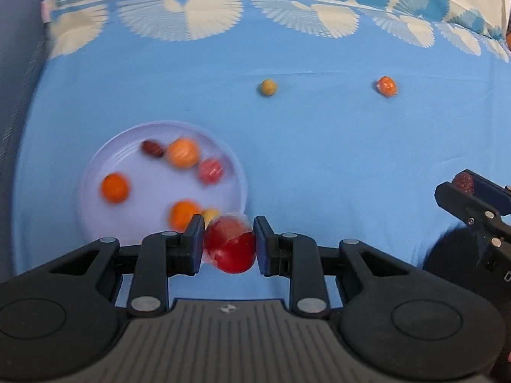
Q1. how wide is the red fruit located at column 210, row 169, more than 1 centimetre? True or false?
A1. true

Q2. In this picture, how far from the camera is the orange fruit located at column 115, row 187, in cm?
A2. 30.5 centimetres

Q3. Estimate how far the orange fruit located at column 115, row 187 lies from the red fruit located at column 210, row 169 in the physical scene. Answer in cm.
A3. 11.4 centimetres

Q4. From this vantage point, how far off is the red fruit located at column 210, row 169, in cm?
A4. 33.2 centimetres

